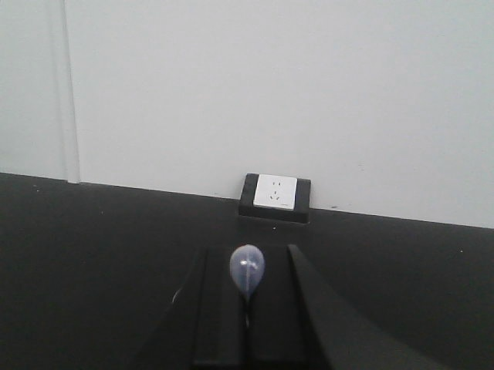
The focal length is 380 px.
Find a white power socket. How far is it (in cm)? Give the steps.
Pixel: (275, 190)
Opposite edges: (255, 189), (295, 194)
Size in pixels = sqrt((295 - 255)^2 + (194 - 189)^2) = 40 px
Actual size ≈ 8.6 cm
Depth = focal length * actual size / size in pixels = 380 * 8.6 / 40 = 81.7 cm
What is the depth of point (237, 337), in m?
0.078
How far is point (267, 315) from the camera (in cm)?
8.9
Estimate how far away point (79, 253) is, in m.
0.630
